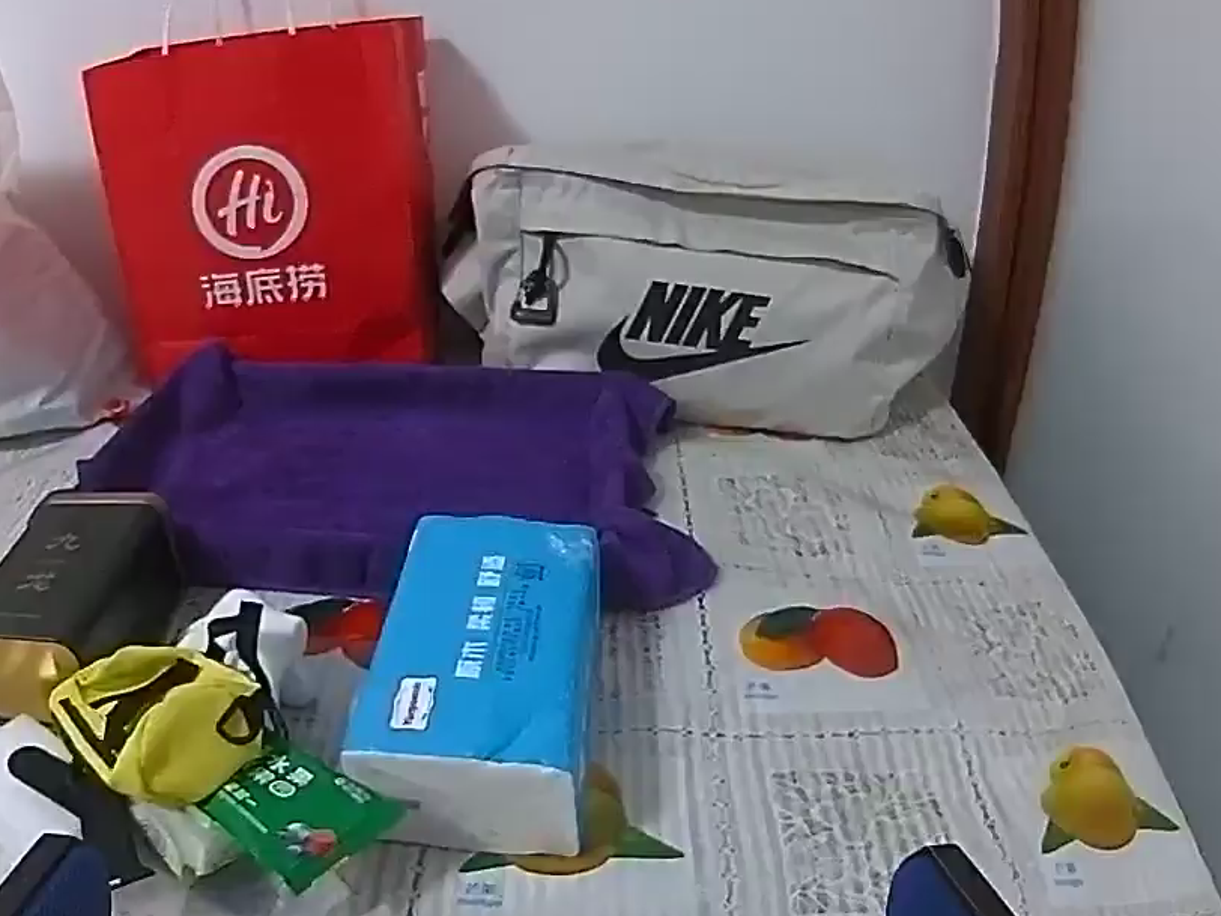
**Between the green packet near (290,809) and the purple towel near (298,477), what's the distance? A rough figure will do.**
~31cm.

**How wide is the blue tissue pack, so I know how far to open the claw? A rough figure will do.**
~9cm.

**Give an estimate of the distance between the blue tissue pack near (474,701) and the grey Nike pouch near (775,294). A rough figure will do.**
~39cm.

